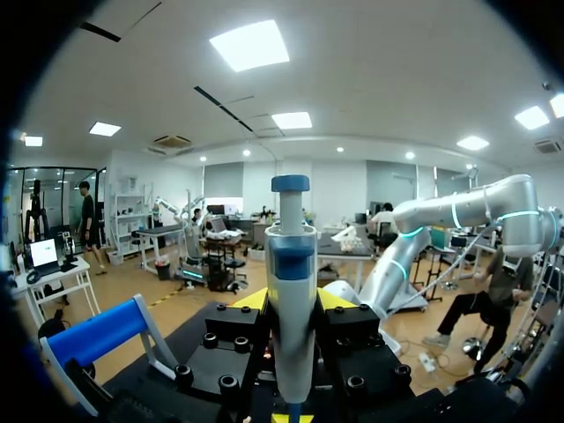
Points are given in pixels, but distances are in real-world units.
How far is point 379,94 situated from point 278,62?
1.348 m

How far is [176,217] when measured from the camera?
244.7 centimetres

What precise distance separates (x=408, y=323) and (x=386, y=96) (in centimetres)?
274.0

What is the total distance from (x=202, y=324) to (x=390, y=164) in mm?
5766

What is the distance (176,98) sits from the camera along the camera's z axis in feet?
5.688

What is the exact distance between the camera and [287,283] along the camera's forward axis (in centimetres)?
7.7

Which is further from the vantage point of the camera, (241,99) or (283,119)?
(283,119)

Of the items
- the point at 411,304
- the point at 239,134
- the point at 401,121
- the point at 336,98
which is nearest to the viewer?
the point at 411,304

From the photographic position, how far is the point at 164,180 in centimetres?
436.3

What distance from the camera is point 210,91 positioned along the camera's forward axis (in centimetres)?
177.7

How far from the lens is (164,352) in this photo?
0.884 feet

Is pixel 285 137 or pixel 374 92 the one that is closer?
pixel 374 92

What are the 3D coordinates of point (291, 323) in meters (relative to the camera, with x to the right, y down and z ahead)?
(0.000, 0.048, 0.078)

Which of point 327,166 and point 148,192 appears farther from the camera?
point 327,166

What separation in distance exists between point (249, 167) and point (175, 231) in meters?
3.175

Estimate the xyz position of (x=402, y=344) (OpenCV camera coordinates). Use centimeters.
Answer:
(102.5, 113.9, 121.5)

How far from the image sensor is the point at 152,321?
0.916 ft

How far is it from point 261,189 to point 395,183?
3.987 m

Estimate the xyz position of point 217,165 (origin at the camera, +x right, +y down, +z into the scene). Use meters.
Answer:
(-2.361, -1.775, 5.504)

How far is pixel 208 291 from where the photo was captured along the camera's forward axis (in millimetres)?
2313

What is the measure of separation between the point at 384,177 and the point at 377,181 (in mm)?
260

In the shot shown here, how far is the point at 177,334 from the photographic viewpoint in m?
0.489

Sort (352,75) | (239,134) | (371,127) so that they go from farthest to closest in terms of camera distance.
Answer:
(239,134), (371,127), (352,75)
